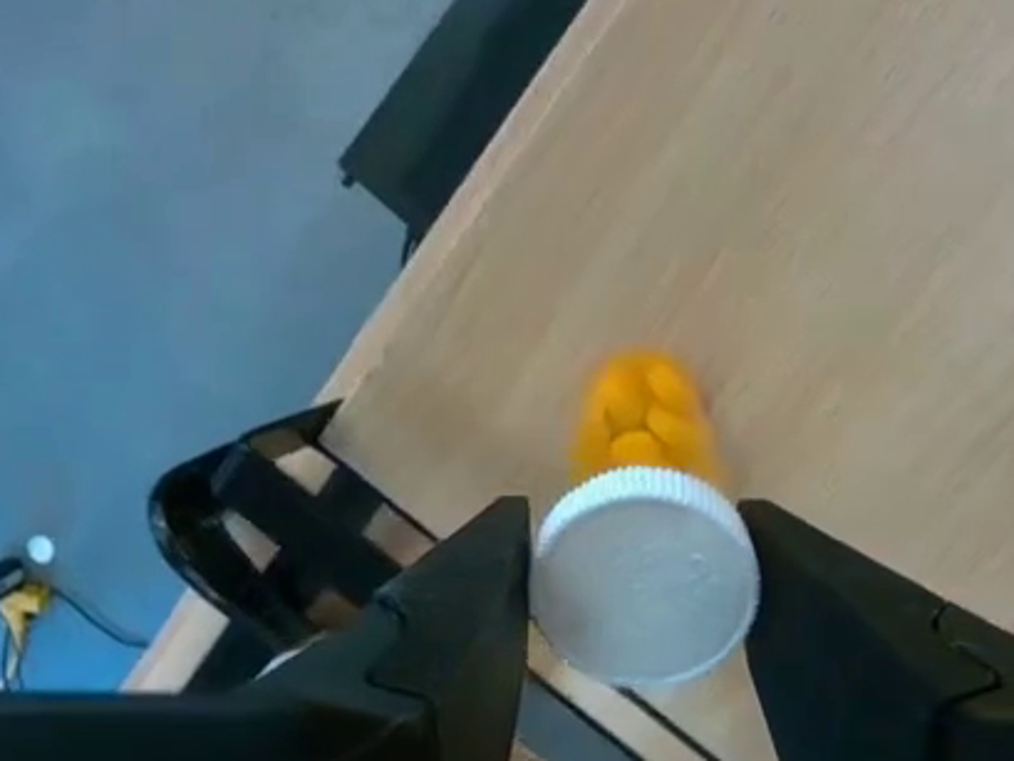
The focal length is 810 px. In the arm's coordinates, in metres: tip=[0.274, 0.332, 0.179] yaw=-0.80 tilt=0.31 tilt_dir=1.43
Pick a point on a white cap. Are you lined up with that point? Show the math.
White cap: at (648, 573)
Where the gripper would land: (647, 538)
Error right in the picture ≈ 0.002 m
Error up in the picture ≈ 0.001 m
Picture right, in the arm's axes = (cos(yaw), sin(yaw)) = (cos(-0.80), sin(-0.80)) = (0.697, -0.717)
Picture up, in the arm's axes = (-sin(yaw), cos(yaw)) = (0.717, 0.697)
Move = error right · picture right + error up · picture up = 0.002 · (0.697, -0.717) + 0.001 · (0.717, 0.697) = (0.002, -0.001) m
Goal = tip + move = (0.274, 0.332) + (0.002, -0.001) = (0.276, 0.331) m
Distance to move = √(0.002² + (-0.001)²) = 0.002 m
Lined up (within 0.02 m)? 0.002 < 0.02, so yes
